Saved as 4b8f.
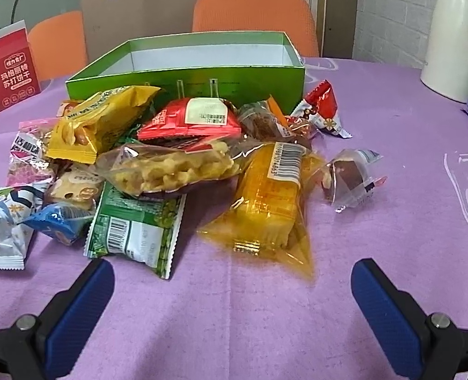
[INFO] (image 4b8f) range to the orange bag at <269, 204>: 16.2 cm
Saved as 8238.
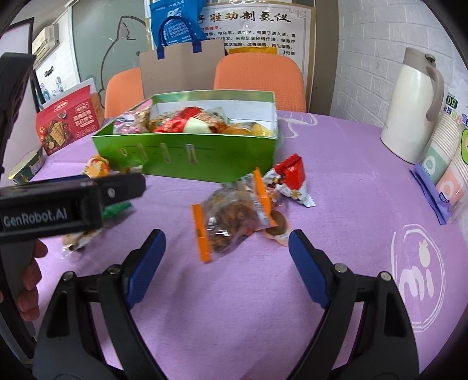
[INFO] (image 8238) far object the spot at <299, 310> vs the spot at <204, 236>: the spot at <204, 236>
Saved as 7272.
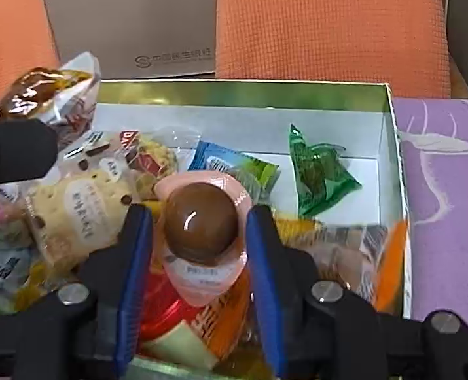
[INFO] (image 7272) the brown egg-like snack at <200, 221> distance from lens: 11.9 cm
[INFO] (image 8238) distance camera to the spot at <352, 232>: 15.4 cm
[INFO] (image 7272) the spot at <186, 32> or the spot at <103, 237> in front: the spot at <103, 237>
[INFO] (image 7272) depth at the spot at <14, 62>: 83.4 cm
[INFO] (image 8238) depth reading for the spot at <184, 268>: 14.4 cm
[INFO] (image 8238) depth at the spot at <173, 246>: 16.1 cm
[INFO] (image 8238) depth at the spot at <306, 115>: 39.4 cm
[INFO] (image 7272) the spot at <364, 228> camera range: 16.5 cm
